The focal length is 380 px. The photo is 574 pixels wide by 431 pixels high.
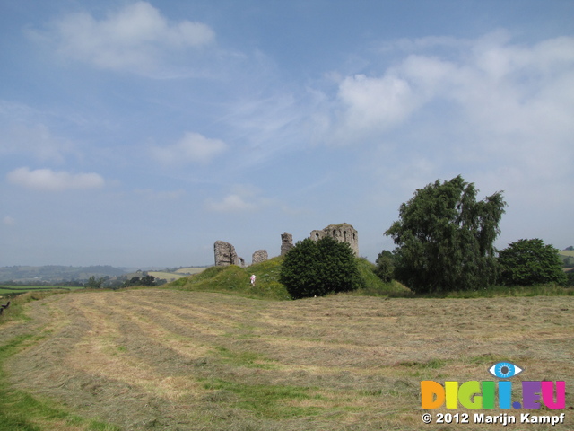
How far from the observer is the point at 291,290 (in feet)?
89.6

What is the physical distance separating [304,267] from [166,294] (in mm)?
10738

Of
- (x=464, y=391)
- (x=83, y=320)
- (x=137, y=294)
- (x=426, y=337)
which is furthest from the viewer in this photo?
(x=137, y=294)

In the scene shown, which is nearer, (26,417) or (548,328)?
(26,417)

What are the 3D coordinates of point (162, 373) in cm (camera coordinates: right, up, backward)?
(-261, -331, -793)

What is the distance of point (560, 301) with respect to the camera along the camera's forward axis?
666 inches

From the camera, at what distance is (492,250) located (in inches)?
943

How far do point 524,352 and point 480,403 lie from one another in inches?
150

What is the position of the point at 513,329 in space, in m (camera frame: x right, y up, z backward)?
(6.67, -3.34, -11.10)

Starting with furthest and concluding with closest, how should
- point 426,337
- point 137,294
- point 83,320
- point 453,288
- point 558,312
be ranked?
point 137,294
point 453,288
point 83,320
point 558,312
point 426,337

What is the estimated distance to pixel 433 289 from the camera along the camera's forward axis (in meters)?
24.5

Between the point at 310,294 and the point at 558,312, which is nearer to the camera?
the point at 558,312

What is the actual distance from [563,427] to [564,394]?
46.7 inches

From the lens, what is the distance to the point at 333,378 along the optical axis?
7.16 meters

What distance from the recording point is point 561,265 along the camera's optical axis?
94.2 feet

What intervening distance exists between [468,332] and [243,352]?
650cm

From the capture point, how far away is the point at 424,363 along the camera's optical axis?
307 inches

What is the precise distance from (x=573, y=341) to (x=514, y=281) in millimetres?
21358

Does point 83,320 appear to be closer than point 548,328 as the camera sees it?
No

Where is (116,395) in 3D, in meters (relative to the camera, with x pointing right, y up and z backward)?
(-2.99, -3.14, -6.59)

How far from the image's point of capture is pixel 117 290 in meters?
36.7

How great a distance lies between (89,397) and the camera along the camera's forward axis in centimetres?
657

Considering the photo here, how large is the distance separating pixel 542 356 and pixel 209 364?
23.3 ft
